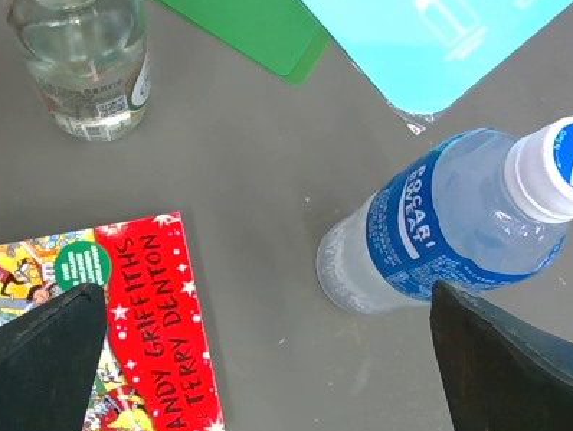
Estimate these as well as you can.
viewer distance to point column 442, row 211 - 0.211 m.
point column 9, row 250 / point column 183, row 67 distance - 0.163 m.
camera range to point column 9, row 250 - 0.306 m.
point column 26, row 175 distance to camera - 0.341 m.
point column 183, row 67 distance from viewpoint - 0.378 m.
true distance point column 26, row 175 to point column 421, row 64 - 0.281 m.
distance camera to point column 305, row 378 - 0.347 m.
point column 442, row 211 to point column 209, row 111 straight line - 0.208 m.
